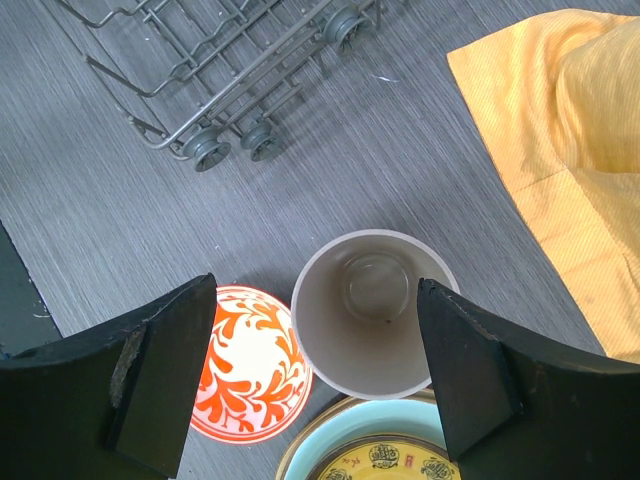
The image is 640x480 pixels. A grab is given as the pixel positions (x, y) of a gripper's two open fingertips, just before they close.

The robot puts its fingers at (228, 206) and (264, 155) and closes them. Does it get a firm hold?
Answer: No

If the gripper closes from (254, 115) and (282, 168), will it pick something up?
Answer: Yes

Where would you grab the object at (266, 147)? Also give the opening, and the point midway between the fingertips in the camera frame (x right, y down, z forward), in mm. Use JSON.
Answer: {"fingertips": [[242, 168], [284, 120]], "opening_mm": 53, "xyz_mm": [-48, -80, 327]}

